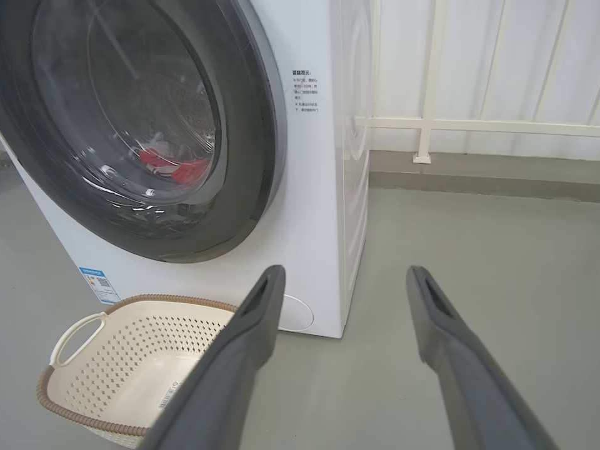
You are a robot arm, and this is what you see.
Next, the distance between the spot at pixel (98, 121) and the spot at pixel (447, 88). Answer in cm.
107.0 cm
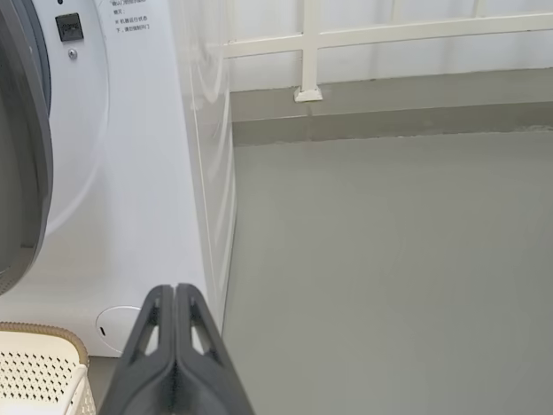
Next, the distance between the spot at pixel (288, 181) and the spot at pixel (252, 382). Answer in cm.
54.4 cm
